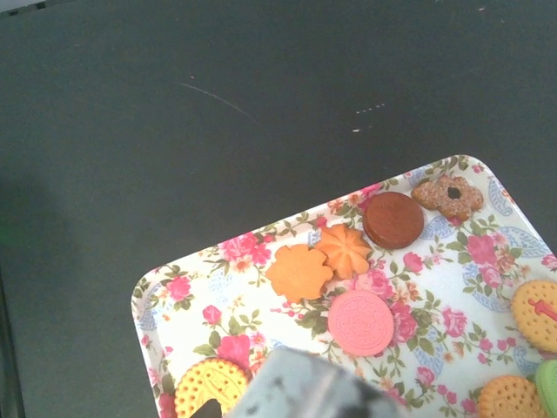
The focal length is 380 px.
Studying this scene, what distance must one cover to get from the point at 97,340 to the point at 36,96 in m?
0.236

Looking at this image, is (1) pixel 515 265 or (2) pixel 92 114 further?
(2) pixel 92 114

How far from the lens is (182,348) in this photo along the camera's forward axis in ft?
0.836

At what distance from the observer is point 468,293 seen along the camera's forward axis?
278 millimetres

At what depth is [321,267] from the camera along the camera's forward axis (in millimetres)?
268

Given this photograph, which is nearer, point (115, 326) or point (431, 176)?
point (115, 326)

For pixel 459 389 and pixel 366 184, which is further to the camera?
pixel 366 184

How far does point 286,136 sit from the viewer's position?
33.4 centimetres

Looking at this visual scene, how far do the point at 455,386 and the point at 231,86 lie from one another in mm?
303

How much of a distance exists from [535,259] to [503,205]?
46mm

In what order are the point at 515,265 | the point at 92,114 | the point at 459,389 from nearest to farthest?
the point at 459,389 → the point at 515,265 → the point at 92,114

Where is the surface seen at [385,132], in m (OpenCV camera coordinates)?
(0.095, -0.068, 0.340)

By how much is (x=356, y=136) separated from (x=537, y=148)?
0.535 feet

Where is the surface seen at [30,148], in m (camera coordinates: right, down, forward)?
(-0.215, -0.052, 0.318)

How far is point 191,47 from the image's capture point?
37.5cm

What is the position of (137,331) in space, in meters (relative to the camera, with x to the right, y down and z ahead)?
(-0.092, 0.080, 0.244)

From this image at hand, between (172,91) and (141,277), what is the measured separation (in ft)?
0.581

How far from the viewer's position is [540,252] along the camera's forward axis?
0.285 metres

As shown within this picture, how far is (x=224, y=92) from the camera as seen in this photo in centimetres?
35.2

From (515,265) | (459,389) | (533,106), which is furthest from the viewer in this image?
(533,106)

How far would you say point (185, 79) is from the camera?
35.7cm

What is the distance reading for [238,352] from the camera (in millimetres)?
255

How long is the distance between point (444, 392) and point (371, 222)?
0.403 ft
